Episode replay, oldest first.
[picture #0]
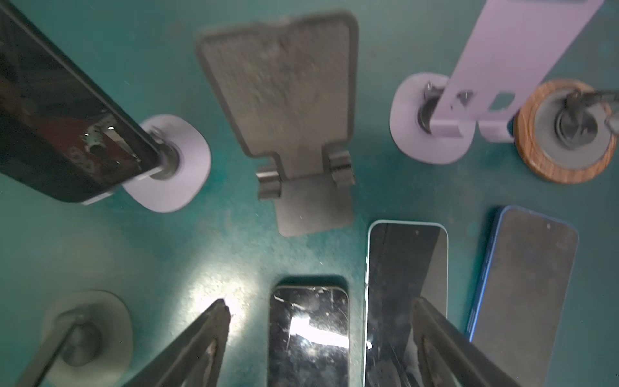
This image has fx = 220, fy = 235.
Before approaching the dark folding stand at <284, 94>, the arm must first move 0.014 m left and 0.078 m up.
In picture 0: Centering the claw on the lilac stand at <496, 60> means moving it 0.107 m right and 0.092 m up.
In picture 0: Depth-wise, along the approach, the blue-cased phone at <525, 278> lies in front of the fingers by 0.077 m.
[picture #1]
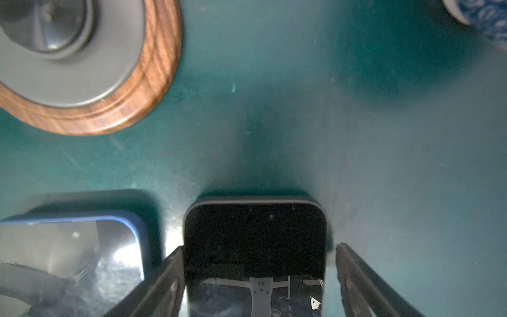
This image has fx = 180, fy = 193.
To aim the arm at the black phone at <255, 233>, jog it 0.001 m left and 0.014 m up.
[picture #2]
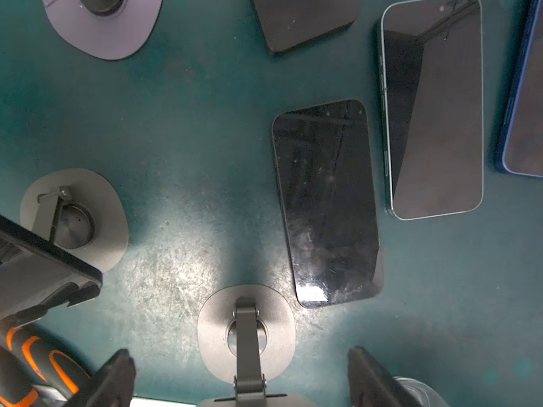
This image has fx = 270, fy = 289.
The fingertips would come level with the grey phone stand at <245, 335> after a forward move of 0.073 m.
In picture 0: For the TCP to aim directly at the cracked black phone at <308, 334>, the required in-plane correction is 0.007 m left and 0.111 m down.
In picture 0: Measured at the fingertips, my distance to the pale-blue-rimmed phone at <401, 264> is 0.131 m.
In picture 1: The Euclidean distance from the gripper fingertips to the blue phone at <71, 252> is 0.090 m.
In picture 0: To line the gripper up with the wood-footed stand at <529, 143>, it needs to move 0.203 m right.
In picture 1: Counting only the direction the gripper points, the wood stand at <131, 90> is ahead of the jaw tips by 0.024 m.
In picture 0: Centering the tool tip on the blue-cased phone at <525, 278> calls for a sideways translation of 0.190 m right.
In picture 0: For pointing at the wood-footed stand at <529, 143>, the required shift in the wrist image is up.
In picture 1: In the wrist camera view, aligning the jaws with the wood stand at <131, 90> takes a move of 0.058 m left and 0.075 m up.
